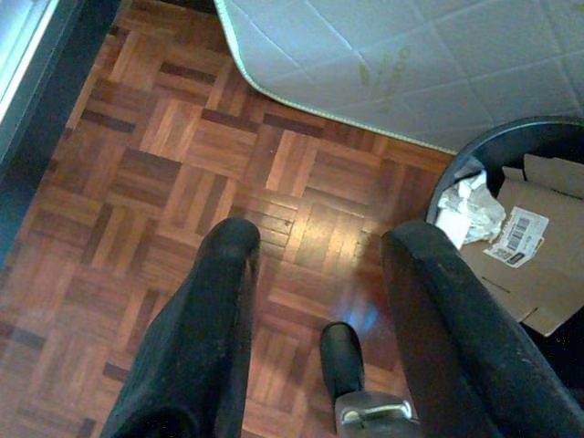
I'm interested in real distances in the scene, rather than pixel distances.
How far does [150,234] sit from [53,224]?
0.20 m

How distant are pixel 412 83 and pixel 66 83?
0.67 meters

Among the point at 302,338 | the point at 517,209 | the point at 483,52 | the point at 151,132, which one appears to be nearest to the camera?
the point at 483,52

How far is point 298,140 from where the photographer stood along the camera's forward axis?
0.72m

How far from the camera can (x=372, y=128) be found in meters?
0.71

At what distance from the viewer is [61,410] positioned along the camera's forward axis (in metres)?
0.66

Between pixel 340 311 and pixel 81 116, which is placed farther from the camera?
pixel 81 116

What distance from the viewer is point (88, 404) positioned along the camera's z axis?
2.174ft

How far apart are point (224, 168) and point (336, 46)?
1.055 ft

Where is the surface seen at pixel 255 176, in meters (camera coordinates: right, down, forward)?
(-0.077, -0.079, 0.718)

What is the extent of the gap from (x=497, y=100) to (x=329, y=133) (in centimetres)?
30.1

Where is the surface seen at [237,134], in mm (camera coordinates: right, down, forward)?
(-114, -164, 736)

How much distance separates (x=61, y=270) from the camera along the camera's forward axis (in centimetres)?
71.0

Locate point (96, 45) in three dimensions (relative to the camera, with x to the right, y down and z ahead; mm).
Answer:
(-418, -362, 777)

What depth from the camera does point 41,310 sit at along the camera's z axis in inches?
27.49

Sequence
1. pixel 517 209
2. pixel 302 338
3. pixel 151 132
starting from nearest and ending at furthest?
pixel 517 209 → pixel 302 338 → pixel 151 132

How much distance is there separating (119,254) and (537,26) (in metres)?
0.72

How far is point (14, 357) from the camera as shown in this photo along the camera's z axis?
0.69m

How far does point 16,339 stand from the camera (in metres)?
0.69

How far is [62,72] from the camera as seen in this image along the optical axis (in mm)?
725

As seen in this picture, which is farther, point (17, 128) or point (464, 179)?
point (17, 128)

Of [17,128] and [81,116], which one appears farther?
[81,116]

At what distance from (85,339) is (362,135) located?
2.122ft
